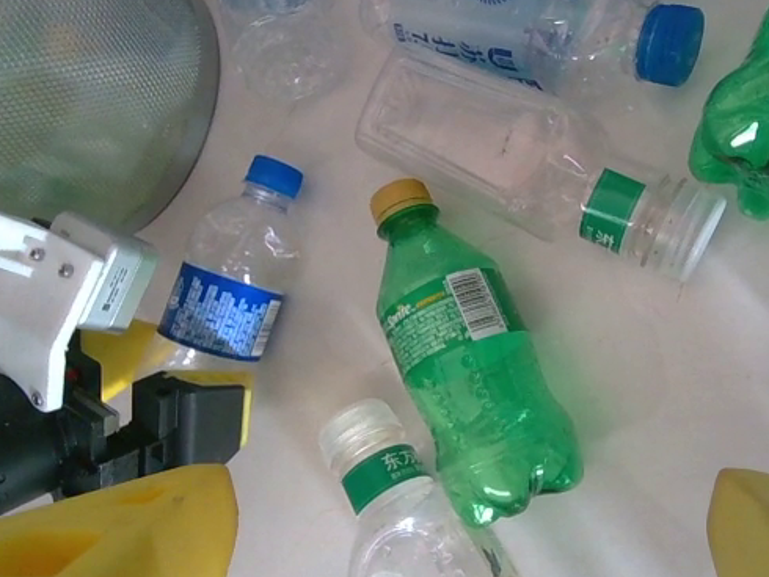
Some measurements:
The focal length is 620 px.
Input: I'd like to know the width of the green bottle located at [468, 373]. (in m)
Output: 0.056 metres
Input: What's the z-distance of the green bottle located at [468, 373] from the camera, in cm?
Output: 25.2 centimetres
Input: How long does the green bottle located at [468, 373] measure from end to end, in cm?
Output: 15.6 centimetres
